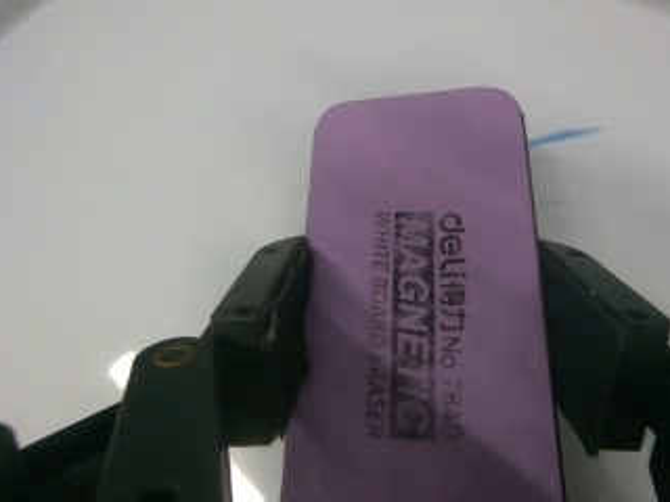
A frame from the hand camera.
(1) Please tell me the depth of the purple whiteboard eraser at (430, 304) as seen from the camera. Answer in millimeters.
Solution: 81 millimeters, roughly.
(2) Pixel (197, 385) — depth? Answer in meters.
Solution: It's roughly 0.060 meters from the lens.
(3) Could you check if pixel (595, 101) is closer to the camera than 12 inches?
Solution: Yes
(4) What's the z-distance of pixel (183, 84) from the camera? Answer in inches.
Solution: It's about 6.7 inches away.
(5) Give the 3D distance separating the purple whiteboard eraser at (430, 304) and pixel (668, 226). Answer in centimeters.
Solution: Close to 7.9 centimeters.
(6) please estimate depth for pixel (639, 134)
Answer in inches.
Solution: Roughly 4.9 inches from the viewpoint.
